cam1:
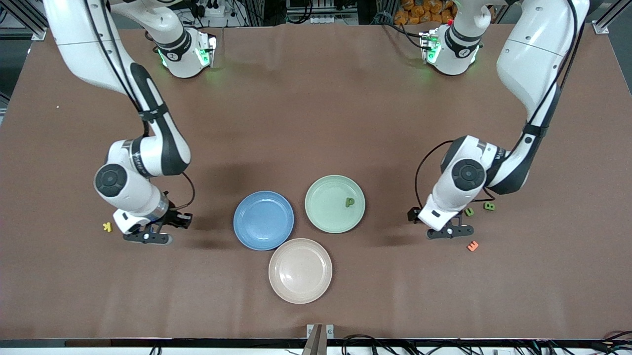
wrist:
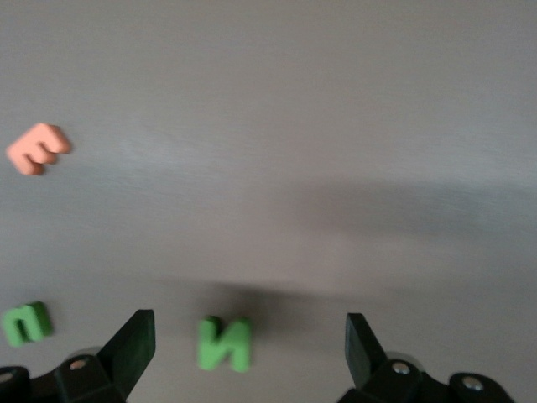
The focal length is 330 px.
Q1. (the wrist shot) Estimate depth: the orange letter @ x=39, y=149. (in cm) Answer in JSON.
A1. {"estimate_cm": 20.0}

